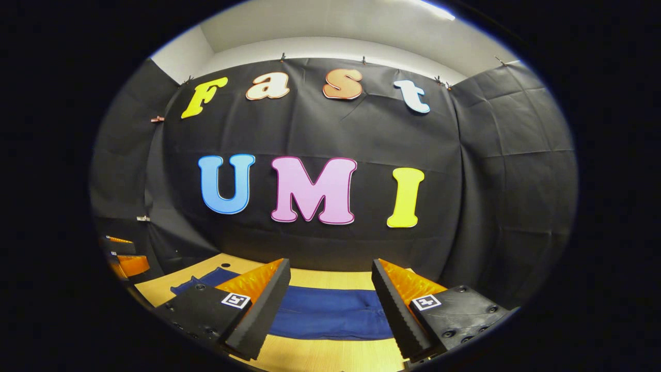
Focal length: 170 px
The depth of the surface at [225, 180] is 62 cm.
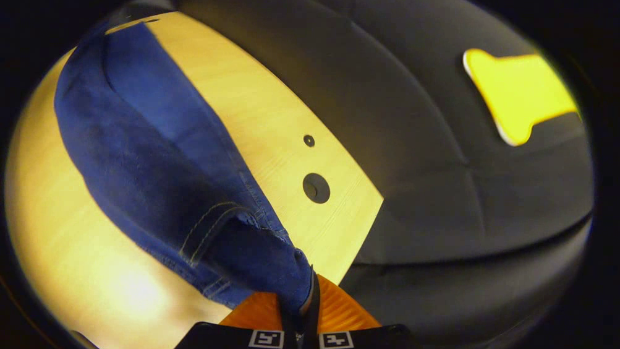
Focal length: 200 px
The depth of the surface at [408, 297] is 38 cm.
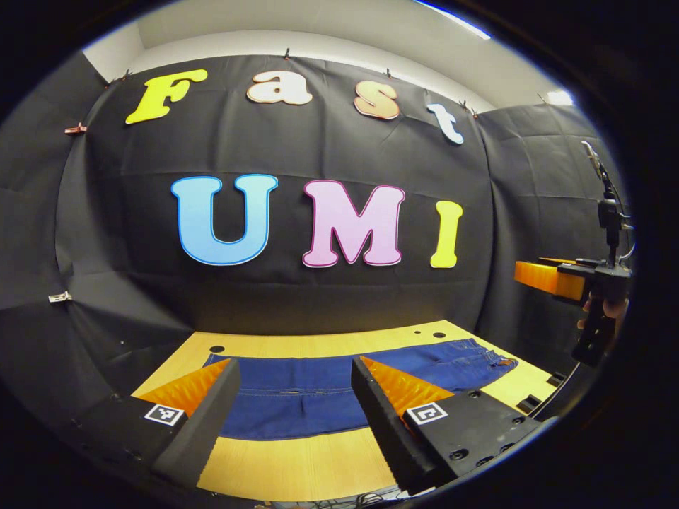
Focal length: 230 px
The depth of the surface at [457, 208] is 91 cm.
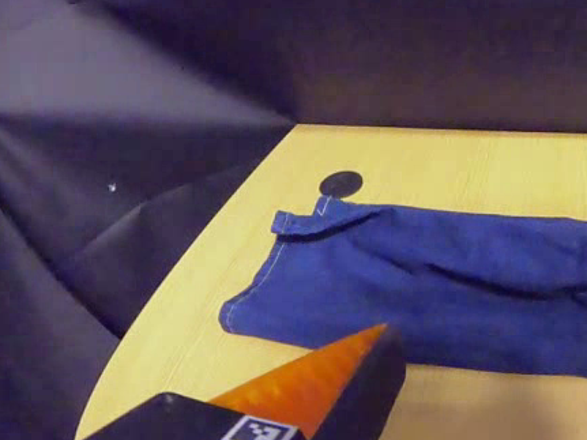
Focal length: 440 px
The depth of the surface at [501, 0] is 33 cm.
